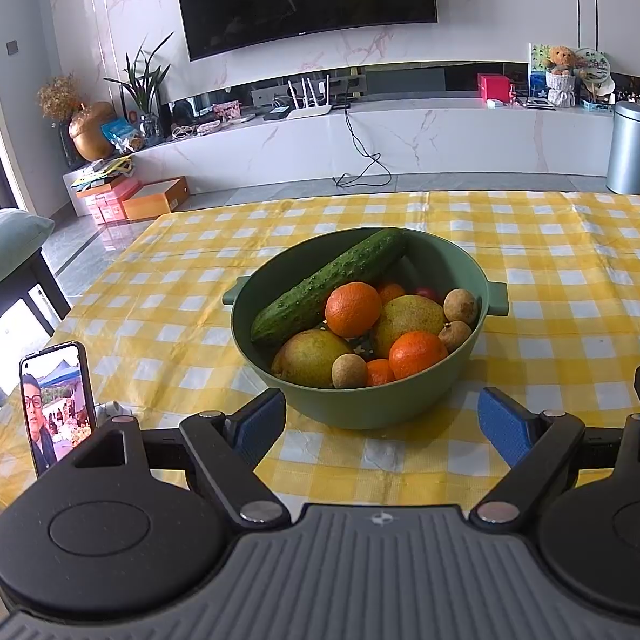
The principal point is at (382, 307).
Please state where the cucumber is relative to the camera as three numbers (x, y, z) in cm, using axes x right, y forward, z up.
=> (-6.4, 31.7, -0.9)
